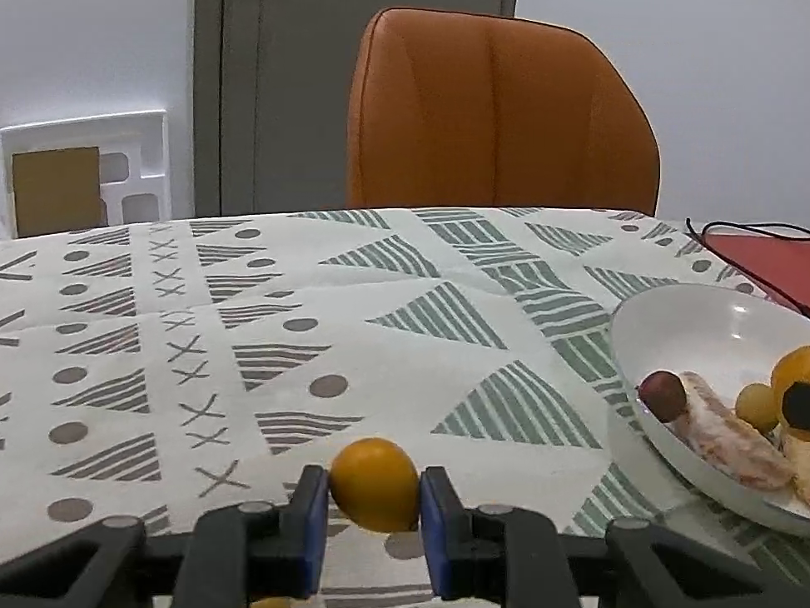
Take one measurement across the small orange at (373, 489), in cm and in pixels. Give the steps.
Physical size: about 2.3 cm
Endpoints: (371, 437), (376, 530)
Size in the image = sqrt((376 - 371)^2 + (530 - 437)^2) = 93 px
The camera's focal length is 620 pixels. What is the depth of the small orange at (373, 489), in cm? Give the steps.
Distance from the camera = focal length * physical size / size in the image = 620 * 2.3 / 93 = 15.3 cm
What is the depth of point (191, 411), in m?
0.28
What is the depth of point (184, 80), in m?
1.47
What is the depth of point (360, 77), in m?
0.66
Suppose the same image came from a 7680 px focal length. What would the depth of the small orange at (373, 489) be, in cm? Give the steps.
Distance from the camera = focal length * physical size / size in the image = 7680 * 2.3 / 93 = 189.9 cm
